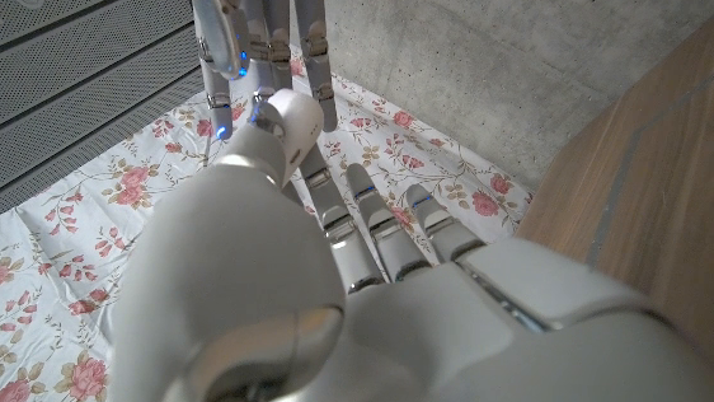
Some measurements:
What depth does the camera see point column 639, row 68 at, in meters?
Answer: Somewhere near 0.600 meters.
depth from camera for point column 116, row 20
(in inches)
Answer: I'd say 42.1 inches.
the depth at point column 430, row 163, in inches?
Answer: Estimated at 29.5 inches.
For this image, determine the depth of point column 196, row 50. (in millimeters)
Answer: About 1425 millimeters.
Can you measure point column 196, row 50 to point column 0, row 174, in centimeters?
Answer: I'd say 93.9 centimeters.
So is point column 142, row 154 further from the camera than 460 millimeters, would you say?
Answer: yes
